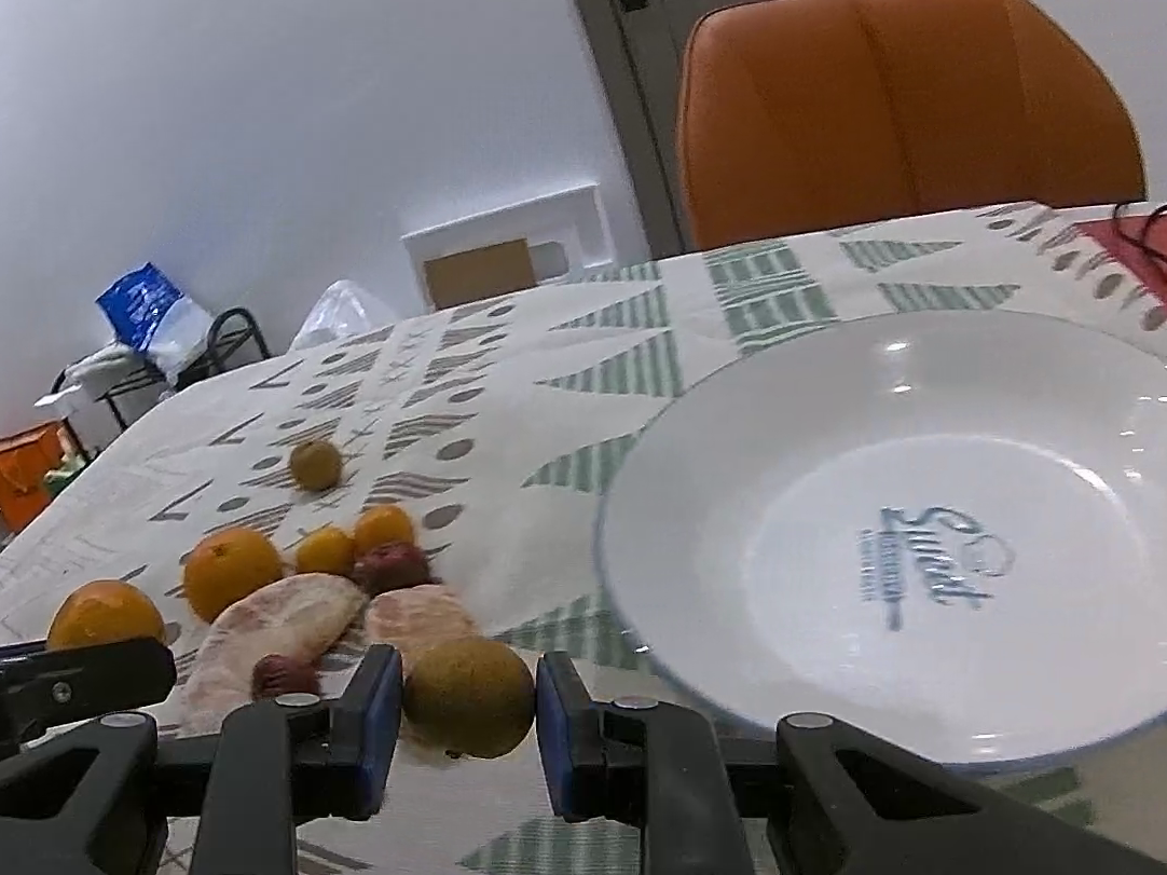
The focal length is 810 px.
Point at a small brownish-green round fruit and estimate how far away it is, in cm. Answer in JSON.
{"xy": [471, 687], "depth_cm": 12.3}
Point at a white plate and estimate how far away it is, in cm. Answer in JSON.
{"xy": [999, 536], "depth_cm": 20.9}
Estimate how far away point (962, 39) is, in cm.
58.4
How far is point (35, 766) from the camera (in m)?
0.074
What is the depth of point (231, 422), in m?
0.526
